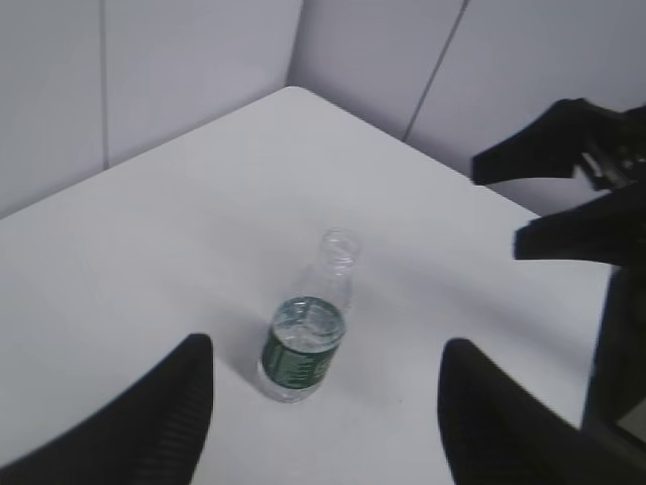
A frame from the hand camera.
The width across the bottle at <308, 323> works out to 5.6 cm.
